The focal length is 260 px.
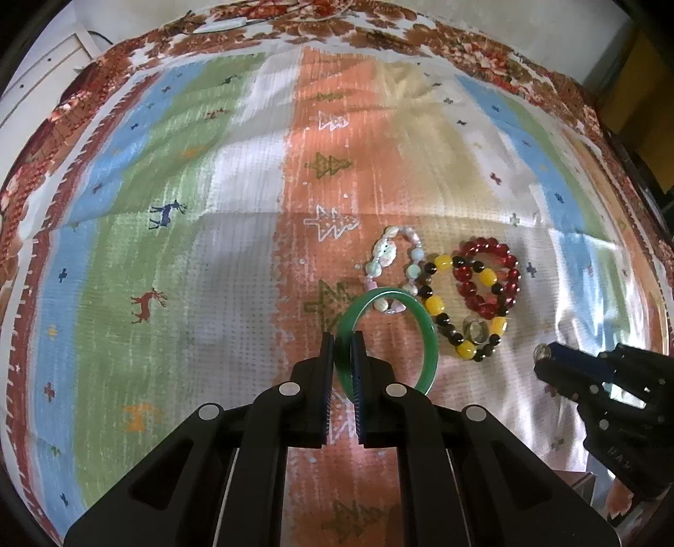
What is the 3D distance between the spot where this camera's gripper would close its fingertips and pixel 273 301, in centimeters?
6.1

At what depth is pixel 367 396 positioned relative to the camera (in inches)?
2.92

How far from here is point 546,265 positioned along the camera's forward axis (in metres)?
0.211

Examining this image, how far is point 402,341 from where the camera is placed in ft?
0.553

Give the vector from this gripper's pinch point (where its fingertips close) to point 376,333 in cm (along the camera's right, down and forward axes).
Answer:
(2.3, 0.2, 3.8)

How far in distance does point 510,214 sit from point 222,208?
28.0 cm

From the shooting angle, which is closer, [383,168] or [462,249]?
[462,249]

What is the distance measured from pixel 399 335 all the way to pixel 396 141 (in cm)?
20.5

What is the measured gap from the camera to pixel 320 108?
259 millimetres

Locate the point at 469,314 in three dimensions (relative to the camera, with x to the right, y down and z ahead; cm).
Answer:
(9.9, 2.8, 18.3)

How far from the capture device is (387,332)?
170mm

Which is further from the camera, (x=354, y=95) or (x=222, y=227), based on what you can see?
(x=354, y=95)

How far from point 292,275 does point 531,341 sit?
0.691 ft

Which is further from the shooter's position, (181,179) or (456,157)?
(456,157)

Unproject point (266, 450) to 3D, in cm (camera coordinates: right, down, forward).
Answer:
(-1.7, 4.0, 4.8)

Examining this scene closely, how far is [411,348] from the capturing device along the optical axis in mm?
167

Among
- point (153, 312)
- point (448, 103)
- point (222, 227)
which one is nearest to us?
point (153, 312)

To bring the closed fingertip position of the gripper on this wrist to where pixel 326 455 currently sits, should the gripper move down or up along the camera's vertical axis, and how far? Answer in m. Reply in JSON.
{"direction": "down", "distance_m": 0.074}

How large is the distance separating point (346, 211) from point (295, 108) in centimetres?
16.5

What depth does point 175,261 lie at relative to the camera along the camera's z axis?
0.166 metres

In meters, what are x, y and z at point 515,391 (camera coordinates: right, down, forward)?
(0.142, 0.093, 0.161)

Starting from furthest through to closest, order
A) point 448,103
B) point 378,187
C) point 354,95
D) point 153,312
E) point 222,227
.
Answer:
point 448,103, point 354,95, point 378,187, point 222,227, point 153,312

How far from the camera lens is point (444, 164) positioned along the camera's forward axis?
0.799 ft

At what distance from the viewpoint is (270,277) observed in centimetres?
17.3

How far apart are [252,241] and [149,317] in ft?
0.322

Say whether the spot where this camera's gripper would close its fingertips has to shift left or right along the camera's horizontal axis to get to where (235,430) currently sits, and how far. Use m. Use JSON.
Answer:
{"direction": "left", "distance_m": 0.029}

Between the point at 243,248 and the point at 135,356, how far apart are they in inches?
4.57
